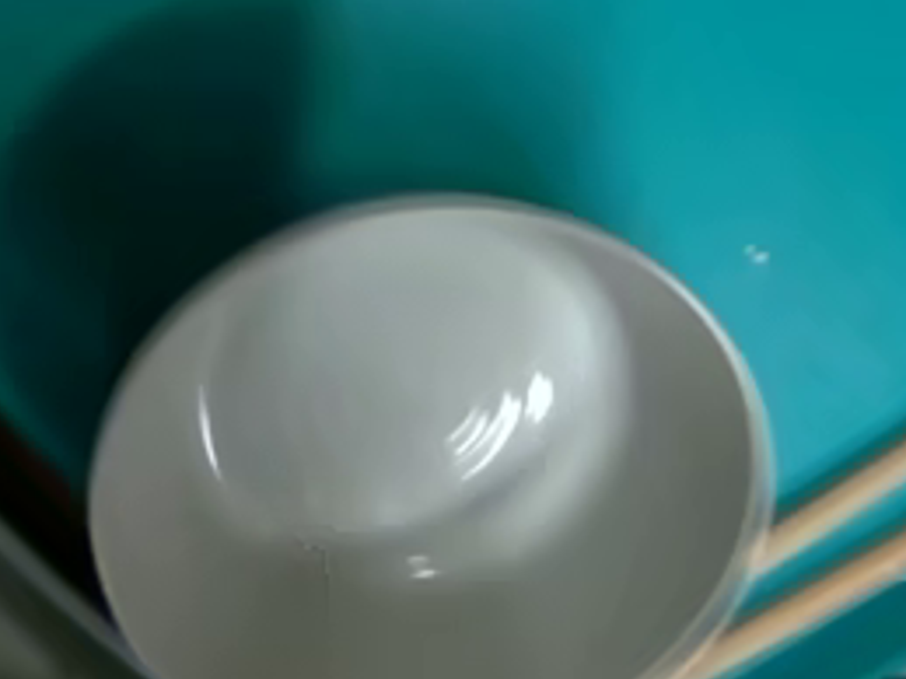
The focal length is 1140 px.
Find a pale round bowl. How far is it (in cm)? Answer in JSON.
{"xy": [432, 467], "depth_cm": 24.8}
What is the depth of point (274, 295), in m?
0.23
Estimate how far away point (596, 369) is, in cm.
23.0
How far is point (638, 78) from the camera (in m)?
0.22
